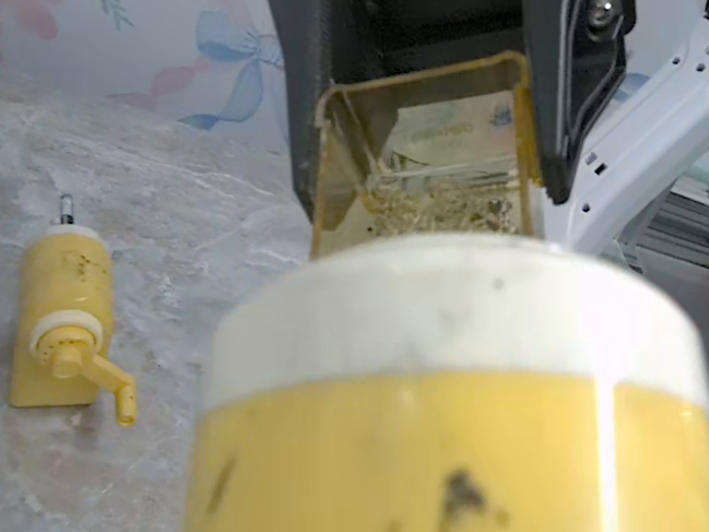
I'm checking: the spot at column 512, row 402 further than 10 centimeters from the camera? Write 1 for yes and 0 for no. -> 0
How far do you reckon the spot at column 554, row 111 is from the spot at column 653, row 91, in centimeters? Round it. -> It's about 36 centimeters.
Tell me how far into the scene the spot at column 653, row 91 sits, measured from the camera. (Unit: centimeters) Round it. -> Depth: 45 centimeters.
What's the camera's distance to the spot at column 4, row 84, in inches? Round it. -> It's about 26 inches away.
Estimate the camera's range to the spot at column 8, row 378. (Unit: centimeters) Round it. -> Maybe 46 centimeters.
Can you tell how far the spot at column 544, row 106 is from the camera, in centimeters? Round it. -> Its depth is about 14 centimeters.
